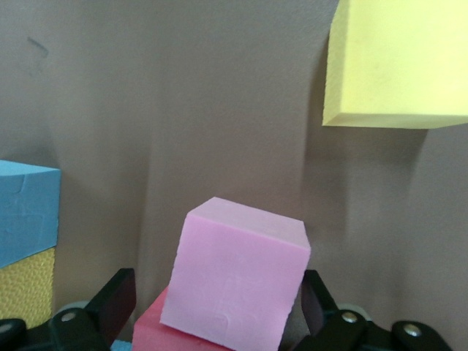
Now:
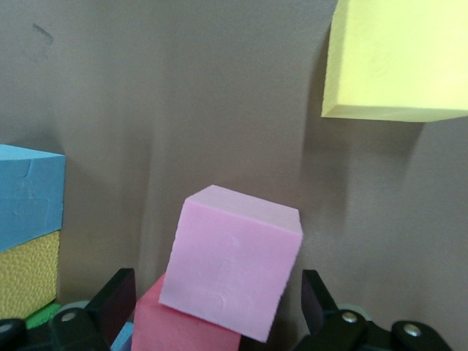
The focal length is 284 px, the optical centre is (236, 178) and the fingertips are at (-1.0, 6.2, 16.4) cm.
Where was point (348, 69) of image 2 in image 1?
[351, 76]
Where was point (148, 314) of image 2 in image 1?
[148, 335]
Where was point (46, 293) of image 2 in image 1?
[40, 313]
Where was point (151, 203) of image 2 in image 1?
[150, 217]
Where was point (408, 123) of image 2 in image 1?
[412, 131]
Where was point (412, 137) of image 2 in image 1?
[416, 145]
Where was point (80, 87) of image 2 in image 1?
[75, 100]
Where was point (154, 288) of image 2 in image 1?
[155, 307]
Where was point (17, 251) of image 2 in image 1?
[10, 270]
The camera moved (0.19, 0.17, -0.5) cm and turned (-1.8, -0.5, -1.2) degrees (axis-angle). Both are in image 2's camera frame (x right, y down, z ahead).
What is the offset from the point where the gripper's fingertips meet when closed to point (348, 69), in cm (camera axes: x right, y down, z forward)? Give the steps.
Match in image 1: (351, 76)
Lens distortion: small
Corrected for the turn = (351, 76) rotated by (1.8, 0.5, 1.2) degrees = (358, 68)
Shift in x = 358 - 348 = 10 px
Pixels from centre = 358 - 236 = 122 px
Depth = (focal length * move right - pixels from centre * move ahead) / shift = (284 * 0.19 - 122 * (-0.5)) / 10 = (53.96 - (-61)) / 10 = 114.96 / 10 = 11.5 cm
Right of the camera = (x - centre x) * depth / focal length = (348 - 236) * 11.5 / 284 = 4.5 cm
Down from the camera = (y - centre y) * depth / focal length = (69 - 178) * 11.5 / 284 = -4.4 cm
Offset = (right, down, depth) - fingertips = (4.5, -4.4, 11.5) - (-1.0, 6.2, 16.4) = (5.5, -10.6, -4.9) cm
Between the fingers? no
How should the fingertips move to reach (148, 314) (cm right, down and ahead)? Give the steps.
Match in image 1: (148, 335)
Lens distortion: small
Corrected for the turn = (148, 335) rotated by (1.8, 0.5, 1.2) degrees = (149, 321)
Shift in y = 321 - 314 = 7 px, too small to triangulate
Estimated depth ~ 14.8 cm
Right of the camera = (x - centre x) * depth / focal length = (148 - 236) * 14.8 / 284 = -4.6 cm
Down from the camera = (y - centre y) * depth / focal length = (314 - 178) * 14.8 / 284 = 7.1 cm
Offset = (right, down, depth) - fingertips = (-4.6, 7.1, 14.8) - (-1.0, 6.2, 16.4) = (-3.6, 0.9, -1.6) cm
Between the fingers? maybe
